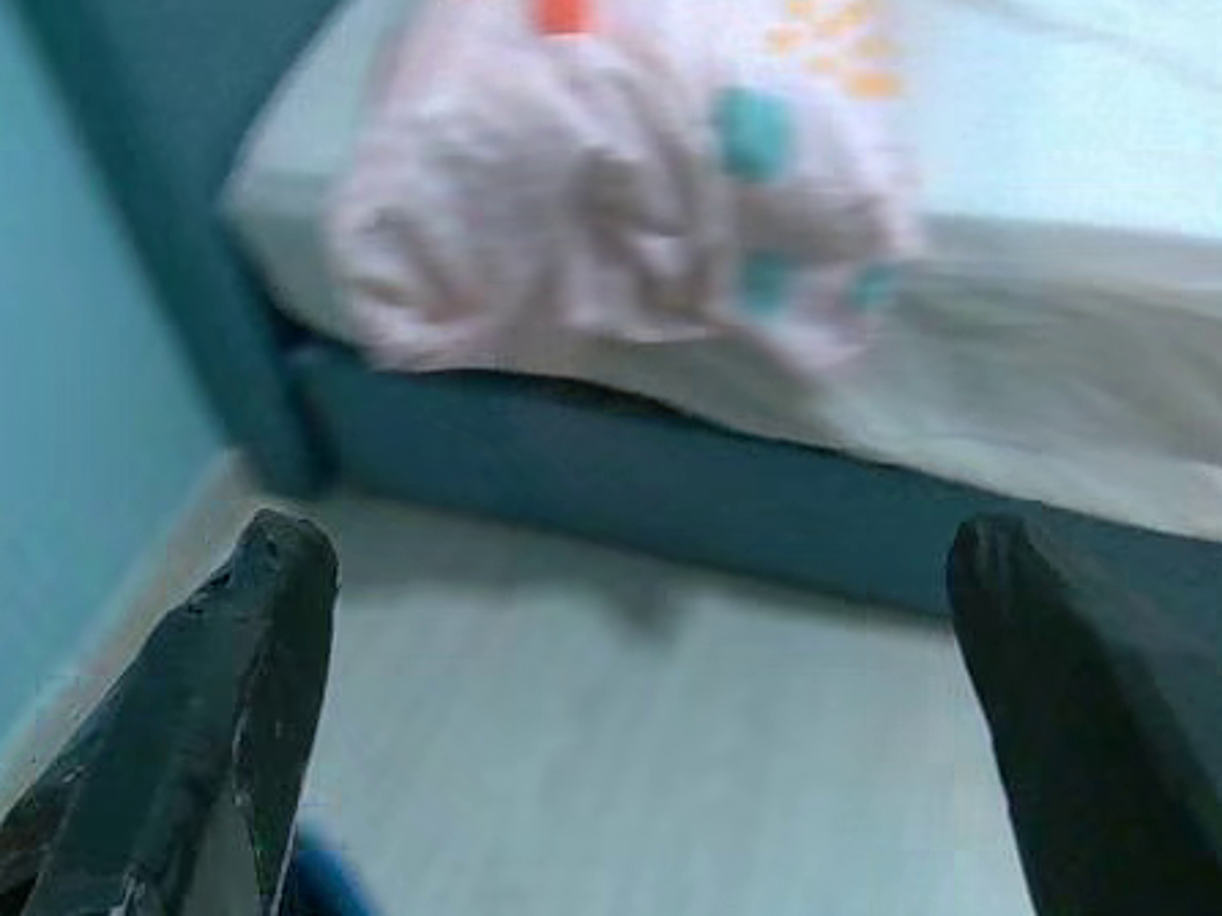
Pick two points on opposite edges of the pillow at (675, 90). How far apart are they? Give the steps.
Real span ≈ 30.6 cm
Edges: (381, 90), (900, 90)
Span in pixels = 900 - 381 = 519 px
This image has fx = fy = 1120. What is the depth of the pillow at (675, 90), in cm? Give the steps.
Distance = focal length × real span / span in pixels = 1120 × 30.6 / 519 = 66.0 cm
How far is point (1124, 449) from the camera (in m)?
0.73
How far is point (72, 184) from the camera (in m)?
0.90
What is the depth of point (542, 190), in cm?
65.3
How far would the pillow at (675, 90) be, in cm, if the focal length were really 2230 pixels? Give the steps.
Distance = focal length × real span / span in pixels = 2230 × 30.6 / 519 = 131.5 cm
